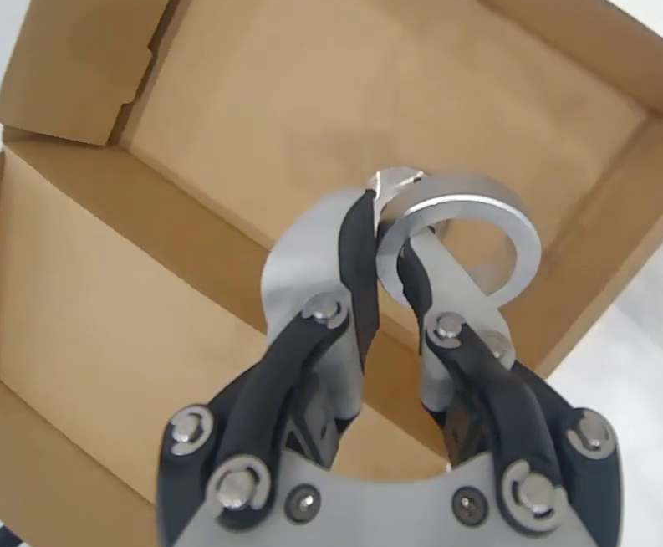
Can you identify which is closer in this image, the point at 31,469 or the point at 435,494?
the point at 435,494

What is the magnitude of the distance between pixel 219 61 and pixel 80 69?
78mm

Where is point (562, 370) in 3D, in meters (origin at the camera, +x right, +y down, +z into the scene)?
(0.145, 0.062, 0.246)

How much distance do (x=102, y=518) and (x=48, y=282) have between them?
172mm

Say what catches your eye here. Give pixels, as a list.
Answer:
- flat metal ring (520, 235)

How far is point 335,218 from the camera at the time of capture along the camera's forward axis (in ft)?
0.373

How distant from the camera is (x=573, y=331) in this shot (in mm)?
176

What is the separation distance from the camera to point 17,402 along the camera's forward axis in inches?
12.50

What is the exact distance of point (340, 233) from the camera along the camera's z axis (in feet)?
0.363

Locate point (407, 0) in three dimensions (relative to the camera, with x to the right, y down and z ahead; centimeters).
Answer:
(4.2, -15.4, 20.5)

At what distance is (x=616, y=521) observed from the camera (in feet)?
0.204

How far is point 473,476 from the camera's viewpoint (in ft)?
0.217

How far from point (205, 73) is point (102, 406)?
23.4cm

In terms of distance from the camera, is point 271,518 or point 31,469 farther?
point 31,469

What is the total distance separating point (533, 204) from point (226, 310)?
18.4cm

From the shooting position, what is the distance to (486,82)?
20.8 centimetres

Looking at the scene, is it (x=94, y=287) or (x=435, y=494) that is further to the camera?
(x=94, y=287)

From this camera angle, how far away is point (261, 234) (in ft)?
0.882
